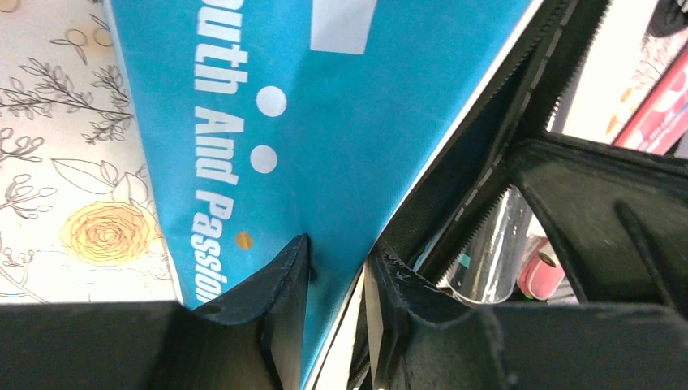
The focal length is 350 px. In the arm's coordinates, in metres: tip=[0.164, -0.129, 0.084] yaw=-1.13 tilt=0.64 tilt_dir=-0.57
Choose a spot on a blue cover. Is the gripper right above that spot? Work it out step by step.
Blue cover: at (302, 95)
Spot straight below the gripper: (340, 242)
Error right in the image ≈ -0.005 m
Error up in the image ≈ 0.059 m
Image right, in the arm's axes = (cos(yaw), sin(yaw)) = (cos(-1.13), sin(-1.13)) = (0.427, -0.904)
Image up, in the arm's axes = (-sin(yaw), cos(yaw)) = (0.904, 0.427)
Move = error right × image right + error up × image up = -0.005 × (0.427, -0.904) + 0.059 × (0.904, 0.427) = (0.051, 0.030) m
Target = tip + move = (0.164, -0.129) + (0.051, 0.030) = (0.215, -0.099) m
Distance to move = √(0.051² + 0.030²) = 0.059 m
Lined up (within 0.02 m)? 0.059 ≥ 0.02, so no
